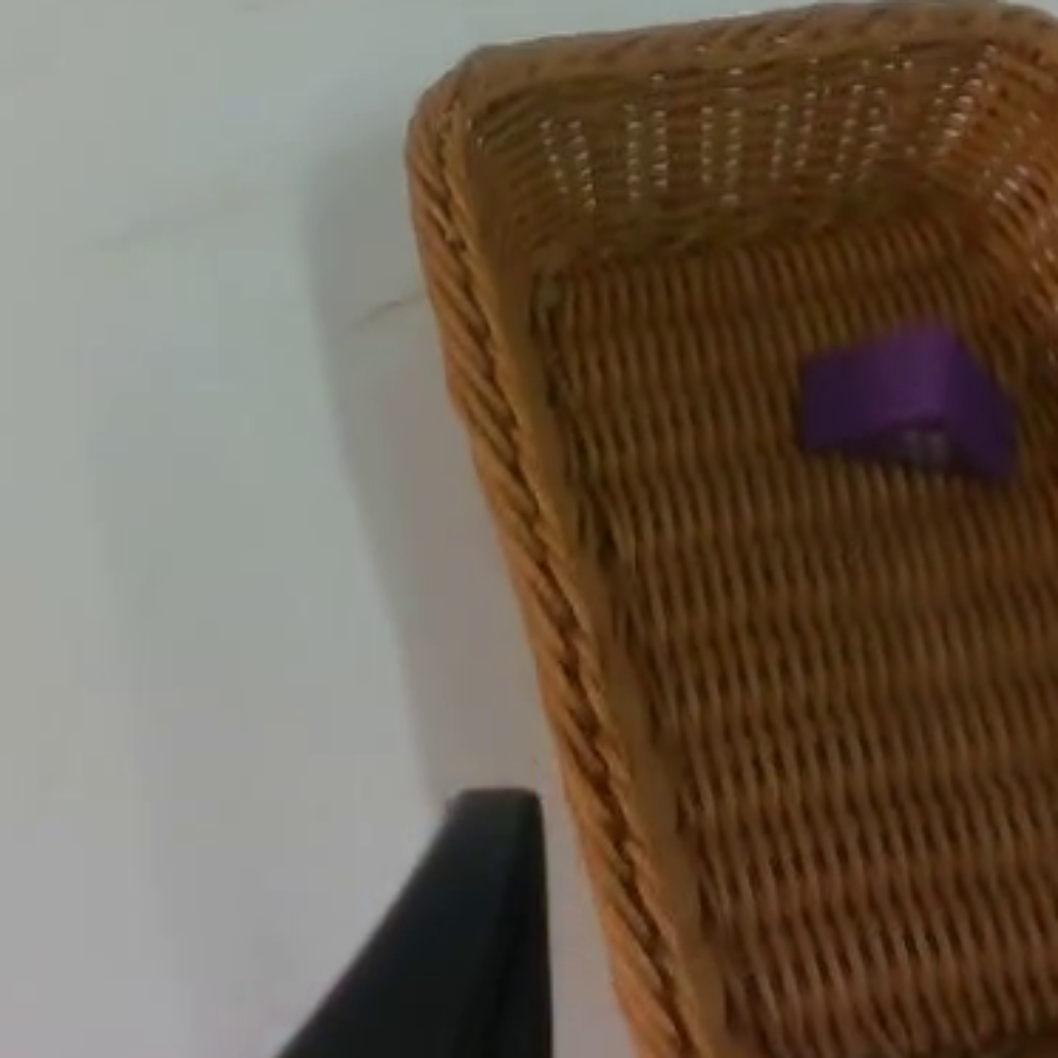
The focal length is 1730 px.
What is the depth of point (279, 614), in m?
0.440
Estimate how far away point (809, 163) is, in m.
0.513
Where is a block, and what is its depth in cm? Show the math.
Location: (900, 401)
Opposite edges: (801, 375), (1020, 412)
Span in the image = sqrt((1020 - 801)^2 + (412 - 375)^2) = 222 px
True span: about 6.3 cm
Distance = focal length * true span / span in the image = 1730 * 6.3 / 222 = 49.1 cm
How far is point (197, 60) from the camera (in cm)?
53.0
